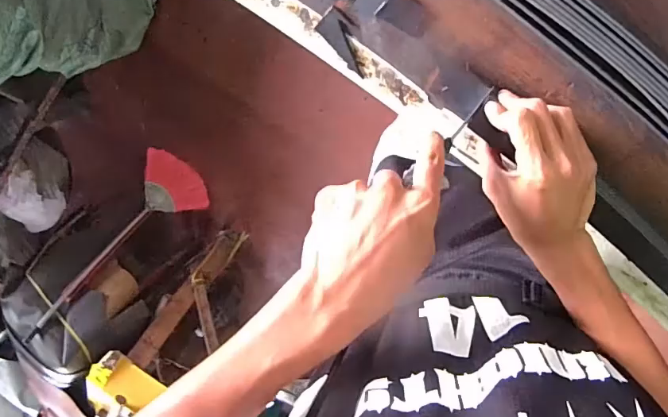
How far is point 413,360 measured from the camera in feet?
1.032

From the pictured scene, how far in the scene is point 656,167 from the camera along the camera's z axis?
13.84 inches

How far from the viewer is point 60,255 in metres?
2.165

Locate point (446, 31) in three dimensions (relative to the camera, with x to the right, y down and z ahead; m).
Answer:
(0.089, -0.144, 0.370)

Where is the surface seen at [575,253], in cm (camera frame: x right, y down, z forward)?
(18.8, 3.5, 34.9)

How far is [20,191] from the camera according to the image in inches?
79.09

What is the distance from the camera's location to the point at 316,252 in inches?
11.91

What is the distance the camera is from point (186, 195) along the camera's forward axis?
5.645 ft

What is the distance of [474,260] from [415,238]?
15.9cm

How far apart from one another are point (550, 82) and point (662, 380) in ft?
0.854

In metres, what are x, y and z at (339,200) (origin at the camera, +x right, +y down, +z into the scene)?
(0.003, -0.005, 0.306)

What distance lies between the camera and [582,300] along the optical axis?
34.1 cm

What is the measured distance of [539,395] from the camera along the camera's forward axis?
0.801 feet

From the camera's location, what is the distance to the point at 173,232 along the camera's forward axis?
6.097 feet

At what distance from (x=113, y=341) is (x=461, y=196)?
4.380ft
